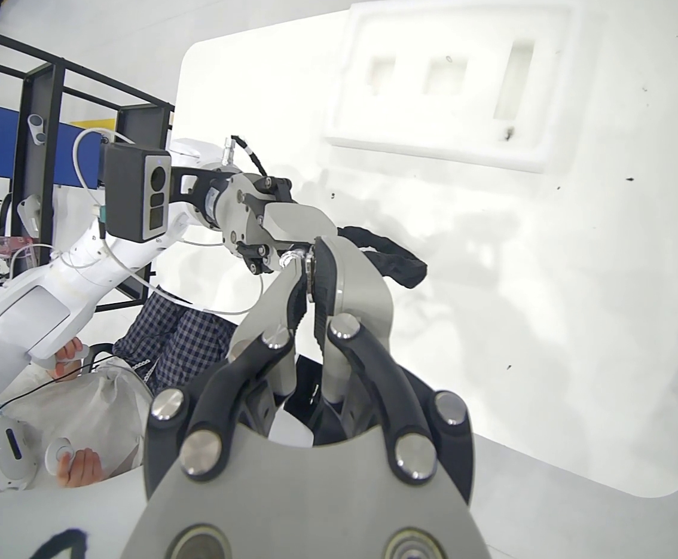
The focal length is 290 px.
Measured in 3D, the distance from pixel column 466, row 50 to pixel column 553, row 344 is 39 centimeters.
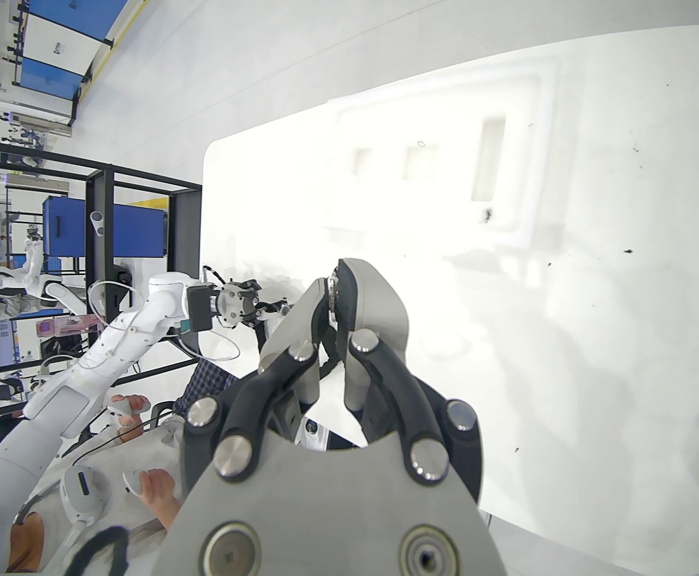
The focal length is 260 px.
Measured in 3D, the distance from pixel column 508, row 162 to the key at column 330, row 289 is 28 centimeters.
